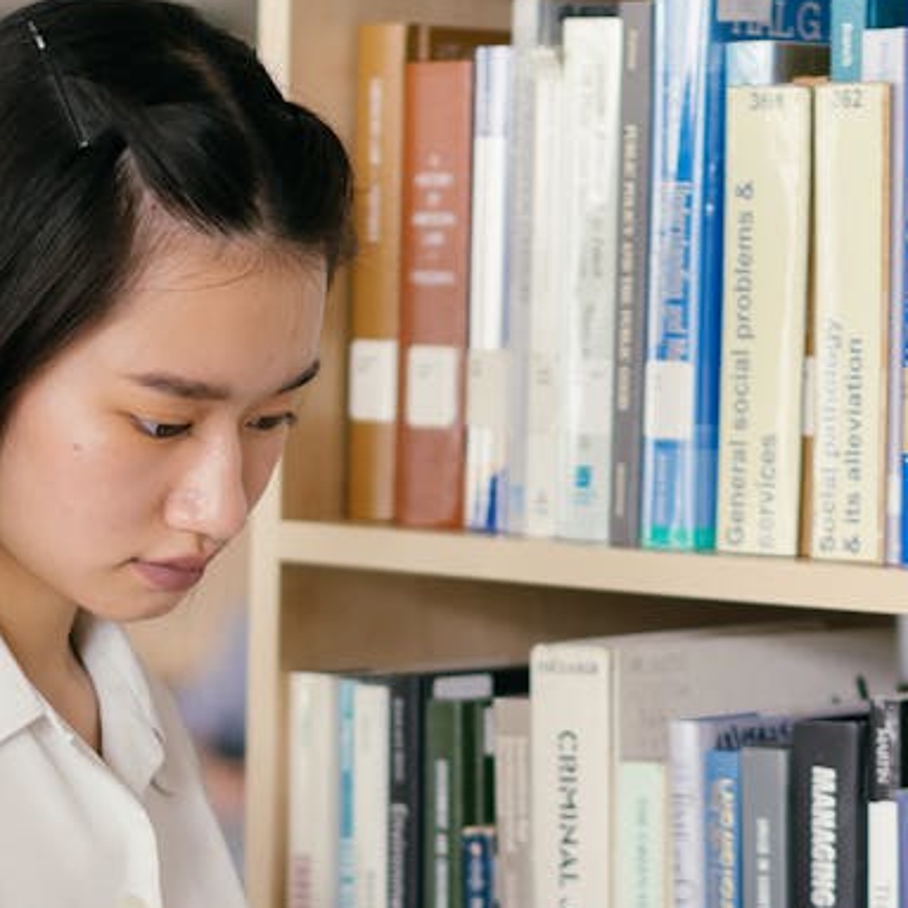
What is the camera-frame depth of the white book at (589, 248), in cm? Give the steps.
Edges: (592, 16), (589, 543)
True size across the view ≈ 26.2 cm
Size in the image = √((592 - 589)² + (543 - 16)²) = 527 px
Focal length ≈ 5610 px
Depth = focal length · true size / size in the image = 5610 · 26.2 / 527 = 278.9 cm
